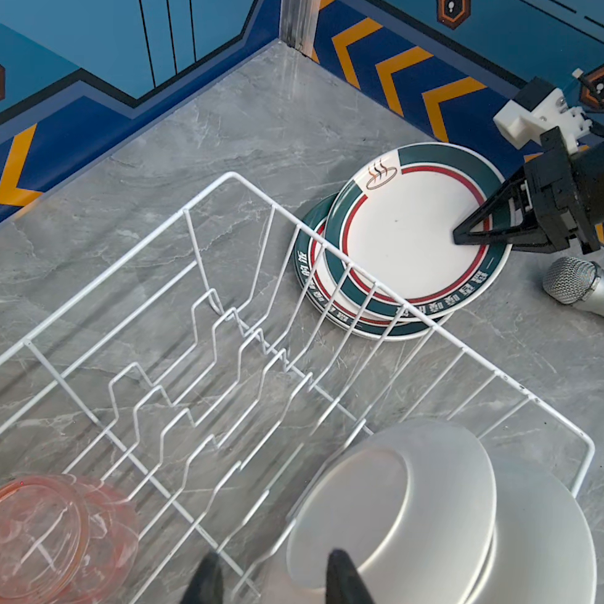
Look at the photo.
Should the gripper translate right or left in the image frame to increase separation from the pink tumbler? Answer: right
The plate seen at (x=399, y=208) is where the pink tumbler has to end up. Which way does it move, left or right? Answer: right
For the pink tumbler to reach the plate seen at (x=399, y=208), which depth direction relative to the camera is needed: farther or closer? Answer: farther
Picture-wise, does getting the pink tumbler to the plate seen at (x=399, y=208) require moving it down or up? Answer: up
